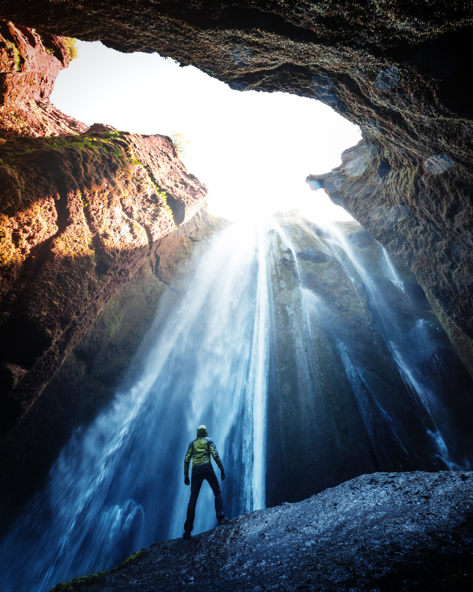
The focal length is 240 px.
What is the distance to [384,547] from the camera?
7.68 feet

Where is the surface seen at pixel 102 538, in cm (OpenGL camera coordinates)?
(-405, -731, -698)

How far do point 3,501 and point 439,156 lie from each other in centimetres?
1391

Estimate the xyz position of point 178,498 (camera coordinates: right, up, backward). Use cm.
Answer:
(-211, -729, -837)

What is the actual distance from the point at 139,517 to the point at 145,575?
5.82 meters

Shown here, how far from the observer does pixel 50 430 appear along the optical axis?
7.26 metres

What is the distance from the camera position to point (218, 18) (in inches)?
131

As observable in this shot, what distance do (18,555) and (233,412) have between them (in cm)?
757

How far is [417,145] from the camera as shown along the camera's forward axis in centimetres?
570

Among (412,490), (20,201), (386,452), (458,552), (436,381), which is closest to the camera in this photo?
(458,552)

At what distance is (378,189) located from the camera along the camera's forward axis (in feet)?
32.8

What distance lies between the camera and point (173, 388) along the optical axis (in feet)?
37.3

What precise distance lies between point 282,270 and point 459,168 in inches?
513

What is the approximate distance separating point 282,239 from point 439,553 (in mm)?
21619

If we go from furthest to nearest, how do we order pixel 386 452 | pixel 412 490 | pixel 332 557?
pixel 386 452 → pixel 412 490 → pixel 332 557

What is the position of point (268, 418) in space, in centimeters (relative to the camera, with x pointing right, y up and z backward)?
(142, -559, -1070)

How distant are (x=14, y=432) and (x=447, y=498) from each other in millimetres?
9543

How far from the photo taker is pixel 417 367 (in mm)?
11889

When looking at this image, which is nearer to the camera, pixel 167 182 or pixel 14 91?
pixel 14 91

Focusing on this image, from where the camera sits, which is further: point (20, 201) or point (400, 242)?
point (400, 242)

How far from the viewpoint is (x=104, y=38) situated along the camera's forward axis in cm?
392

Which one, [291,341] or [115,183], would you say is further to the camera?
[291,341]

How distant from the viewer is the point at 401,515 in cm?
303
